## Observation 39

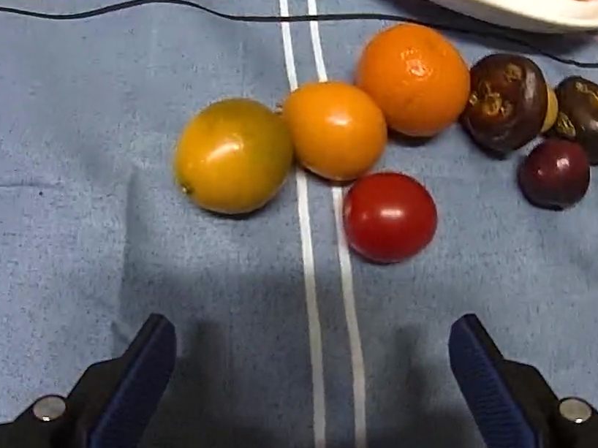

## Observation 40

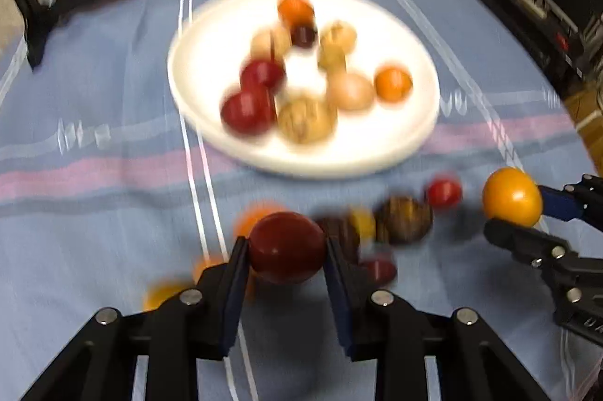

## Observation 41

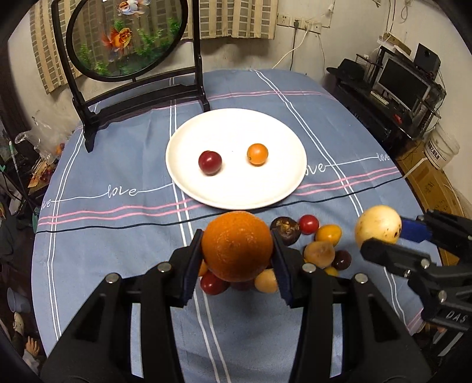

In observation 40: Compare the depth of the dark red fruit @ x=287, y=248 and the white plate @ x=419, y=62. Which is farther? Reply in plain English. For the dark red fruit @ x=287, y=248 versus the white plate @ x=419, y=62, the deeper object is the white plate.
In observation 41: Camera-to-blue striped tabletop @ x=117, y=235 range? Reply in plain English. The range from the camera to the blue striped tabletop @ x=117, y=235 is 24.2 cm.
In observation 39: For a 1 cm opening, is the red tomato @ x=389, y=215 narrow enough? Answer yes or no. No.
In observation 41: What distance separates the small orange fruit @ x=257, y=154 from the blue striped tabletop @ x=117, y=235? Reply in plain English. The small orange fruit @ x=257, y=154 and the blue striped tabletop @ x=117, y=235 sit about 27.4 cm from each other.
